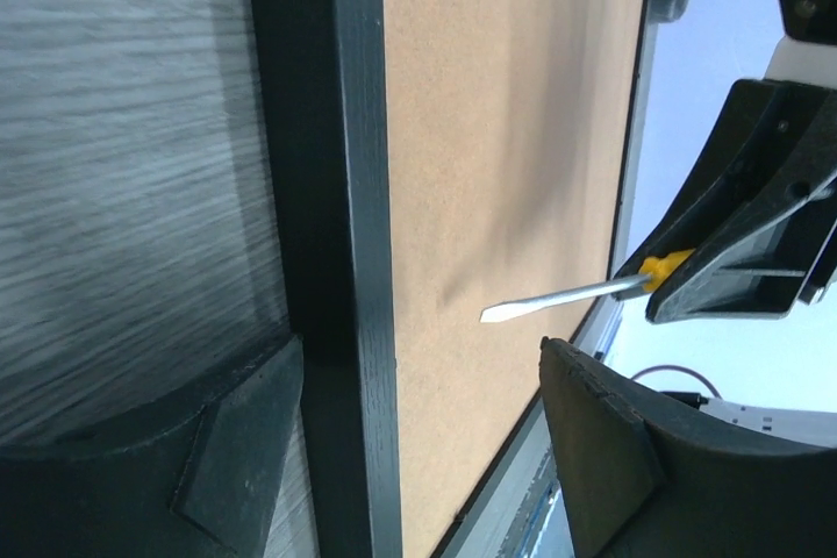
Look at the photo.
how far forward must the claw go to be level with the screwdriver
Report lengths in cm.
7.3
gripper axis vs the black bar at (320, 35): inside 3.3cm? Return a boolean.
False
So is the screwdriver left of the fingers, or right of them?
right
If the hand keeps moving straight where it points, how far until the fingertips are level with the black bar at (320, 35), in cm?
3.3
